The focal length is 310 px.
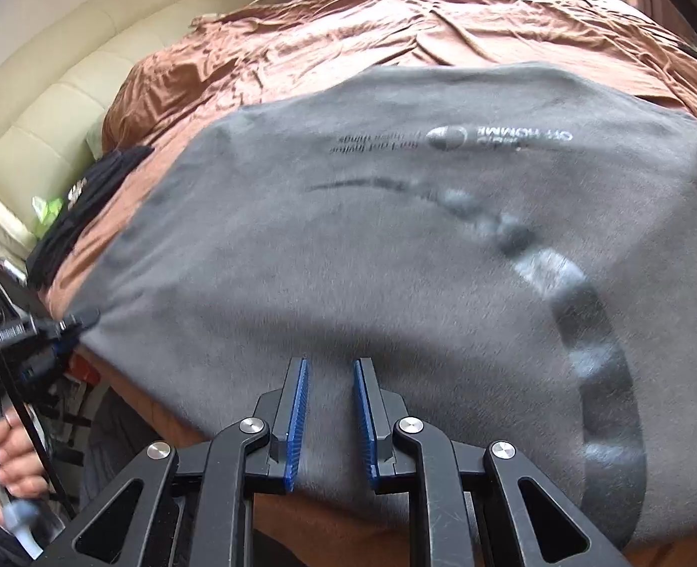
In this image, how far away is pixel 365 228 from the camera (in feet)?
0.596

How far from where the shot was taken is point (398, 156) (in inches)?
8.23

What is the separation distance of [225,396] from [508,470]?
5.34 inches

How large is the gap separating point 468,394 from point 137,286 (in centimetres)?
26.5

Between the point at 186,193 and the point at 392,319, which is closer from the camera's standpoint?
the point at 392,319

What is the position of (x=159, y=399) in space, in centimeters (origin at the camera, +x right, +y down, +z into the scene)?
(-11.6, 7.2, 16.1)

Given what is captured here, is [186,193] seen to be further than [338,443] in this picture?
Yes

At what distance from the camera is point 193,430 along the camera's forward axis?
14.7 centimetres

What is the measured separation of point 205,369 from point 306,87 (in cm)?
41.9

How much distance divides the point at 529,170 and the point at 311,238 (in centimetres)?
14.4

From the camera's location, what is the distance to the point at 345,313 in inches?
6.05

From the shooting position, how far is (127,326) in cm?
21.1

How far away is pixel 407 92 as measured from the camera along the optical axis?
0.857 ft

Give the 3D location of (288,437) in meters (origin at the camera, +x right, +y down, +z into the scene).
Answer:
(-0.017, 0.044, 0.081)

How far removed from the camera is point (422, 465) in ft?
0.227

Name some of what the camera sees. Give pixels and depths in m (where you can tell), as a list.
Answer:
- grey T-shirt [384, 232]: 0.175 m
- brown blanket [334, 36]: 0.498 m
- cream padded headboard [34, 101]
- black garment [78, 212]: 0.466 m

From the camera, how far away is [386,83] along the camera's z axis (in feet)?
0.931
